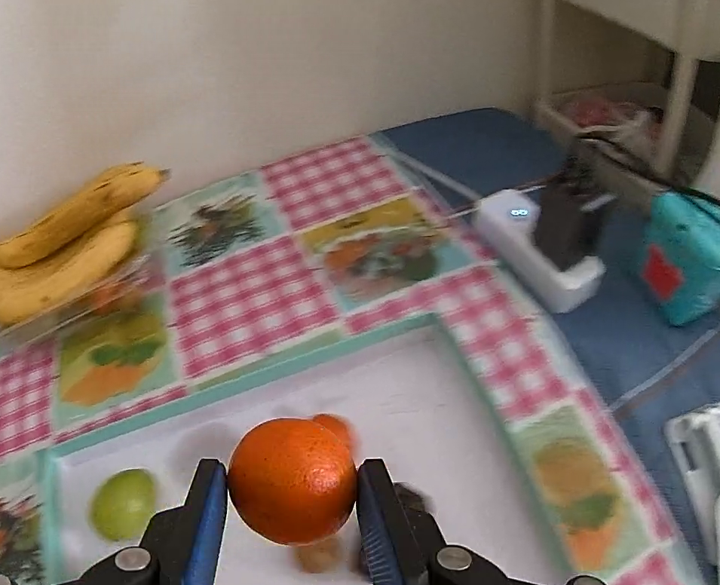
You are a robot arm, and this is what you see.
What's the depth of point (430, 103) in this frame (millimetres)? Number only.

518

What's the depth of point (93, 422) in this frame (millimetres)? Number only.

285

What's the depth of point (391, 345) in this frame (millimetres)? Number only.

303

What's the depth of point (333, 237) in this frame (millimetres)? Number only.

400

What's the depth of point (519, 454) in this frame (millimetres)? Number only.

231

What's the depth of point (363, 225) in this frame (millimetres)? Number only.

407

